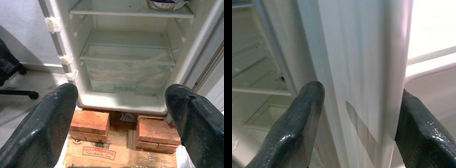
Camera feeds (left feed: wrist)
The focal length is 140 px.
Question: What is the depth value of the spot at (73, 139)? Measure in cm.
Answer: 79.7 centimeters

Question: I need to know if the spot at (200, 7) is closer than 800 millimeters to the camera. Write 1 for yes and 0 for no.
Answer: 1

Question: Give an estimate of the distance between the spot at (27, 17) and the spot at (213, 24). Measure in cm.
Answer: 93.7 centimeters

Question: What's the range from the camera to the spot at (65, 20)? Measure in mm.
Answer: 423 millimeters

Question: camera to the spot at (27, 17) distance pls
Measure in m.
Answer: 0.832 meters

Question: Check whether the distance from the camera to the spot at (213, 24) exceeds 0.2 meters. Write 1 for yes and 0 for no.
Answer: 1

